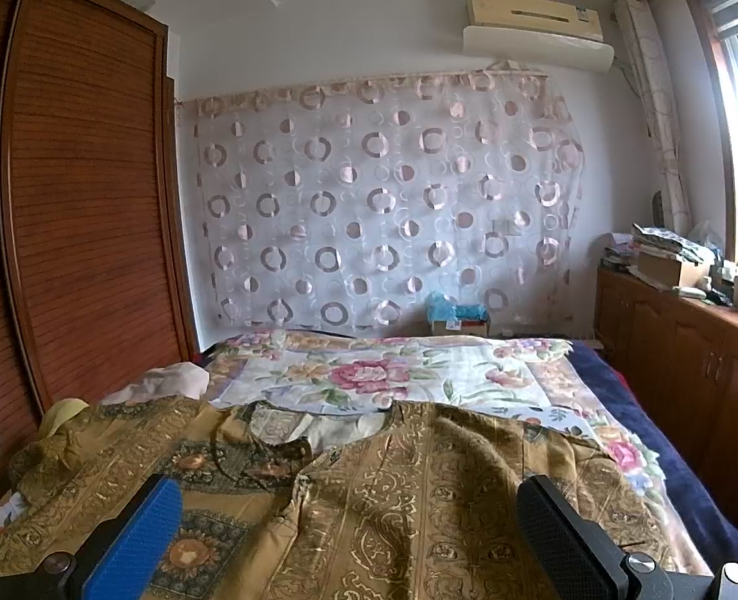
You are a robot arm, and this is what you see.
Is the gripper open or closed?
Open
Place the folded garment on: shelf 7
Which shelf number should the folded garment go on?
Shelf 7
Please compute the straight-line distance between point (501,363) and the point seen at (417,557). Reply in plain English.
~1.12 meters
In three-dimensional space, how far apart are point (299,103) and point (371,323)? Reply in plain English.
Roughly 1.33 meters in a straight line.
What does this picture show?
A bedroom with a brown and gold patterned garment or cloth spread over a bed with floral bedding, a wooden wardrobe on the left, a wooden cabinet on the right, and a sheer curtain with a circle pattern on the far wall.
